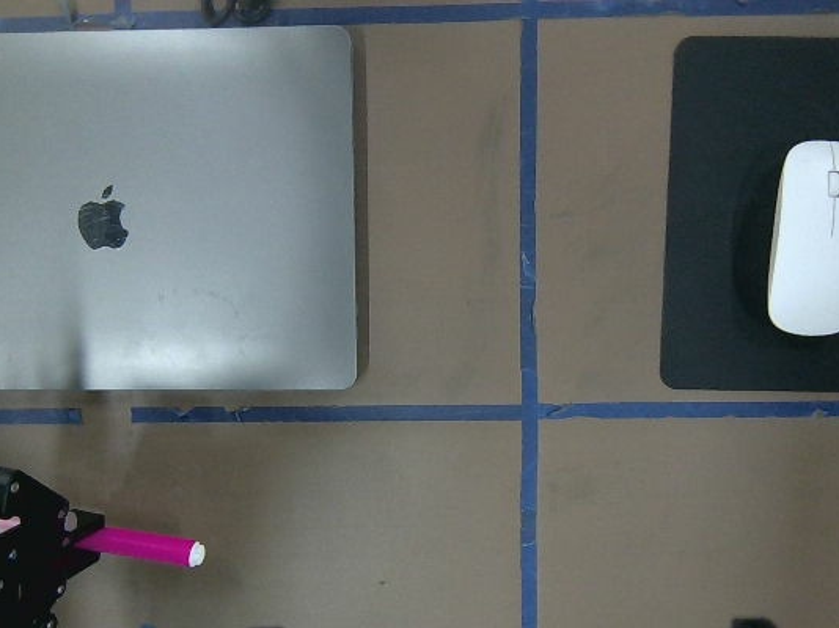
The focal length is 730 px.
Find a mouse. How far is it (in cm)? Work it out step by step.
Position in the image: (827, 234)
Edges: (814, 336), (837, 142)
Apparent size = √((837 − 814)² + (336 − 142)²) = 195 px
Physical size ≈ 11.0 cm
Depth = focal length × physical size / apparent size = 730 × 11.0 / 195 = 41.2 cm
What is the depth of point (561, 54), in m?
0.427
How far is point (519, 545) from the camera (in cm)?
46.0
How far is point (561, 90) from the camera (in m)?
0.429
